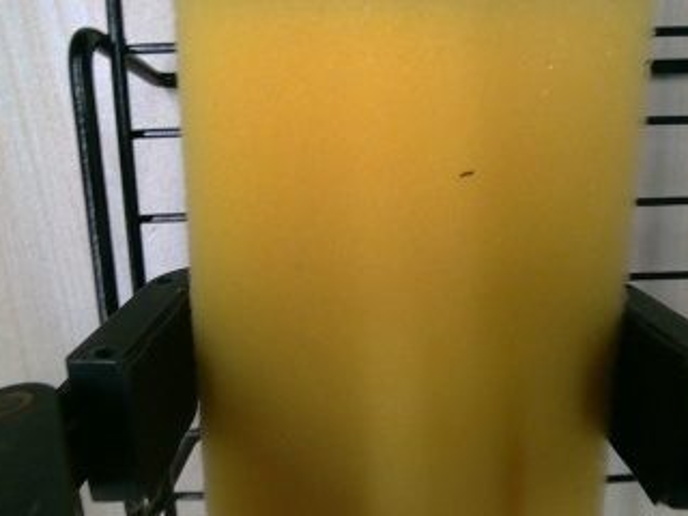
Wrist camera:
Query: Looking at this photo, what's the depth of the yellow sponge at (407, 259)?
(1) 29 mm
(2) 61 mm
Result: (2)
Query: Looking at this photo, what's the depth of the spot at (147, 370)?
(1) 36 mm
(2) 65 mm
(3) 20 mm
(4) 11 mm
Result: (2)
Query: Looking at this photo, what's the depth of the spot at (345, 63)?
(1) 92 mm
(2) 58 mm
Result: (2)
Query: Looking at this photo, what's the depth of the spot at (147, 411)?
(1) 32 mm
(2) 65 mm
(3) 45 mm
Result: (2)
Query: Looking at this photo, what's the depth of the spot at (54, 52)?
(1) 335 mm
(2) 207 mm
(3) 79 mm
(4) 128 mm
Result: (4)
Query: Looking at this photo, what's the depth of the spot at (450, 431)?
(1) 67 mm
(2) 113 mm
(3) 192 mm
(4) 39 mm
Result: (1)
Query: How far from the camera would you say the spot at (282, 61) is?
(1) 58 mm
(2) 119 mm
Result: (1)
Query: Is the spot at (461, 235) at less than 27 mm from the camera?
(1) Yes
(2) No
Result: (2)
